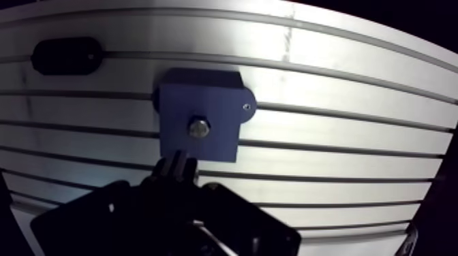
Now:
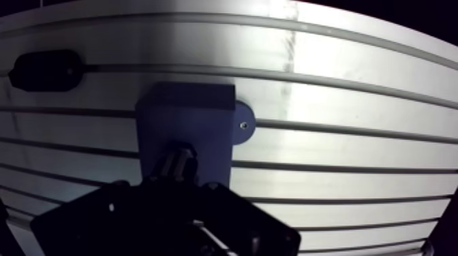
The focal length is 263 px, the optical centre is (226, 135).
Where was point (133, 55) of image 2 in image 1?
[151, 44]
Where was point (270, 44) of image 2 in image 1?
[270, 38]
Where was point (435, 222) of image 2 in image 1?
[418, 205]
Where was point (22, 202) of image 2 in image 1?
[29, 186]
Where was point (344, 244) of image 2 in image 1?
[334, 222]
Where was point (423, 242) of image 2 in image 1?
[407, 224]
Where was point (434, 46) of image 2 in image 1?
[413, 42]
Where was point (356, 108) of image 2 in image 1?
[343, 94]
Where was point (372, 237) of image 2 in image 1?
[360, 217]
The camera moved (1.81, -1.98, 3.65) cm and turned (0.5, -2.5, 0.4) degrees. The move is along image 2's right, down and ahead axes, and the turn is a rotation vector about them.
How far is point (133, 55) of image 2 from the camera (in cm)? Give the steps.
Match in image 1: (151, 44)
Lens distortion: too large to triangulate
Depth by eye: about 23.4 cm
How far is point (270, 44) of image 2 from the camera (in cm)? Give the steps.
Match in image 1: (270, 38)
Lens distortion: too large to triangulate
Depth by eye: about 22.7 cm
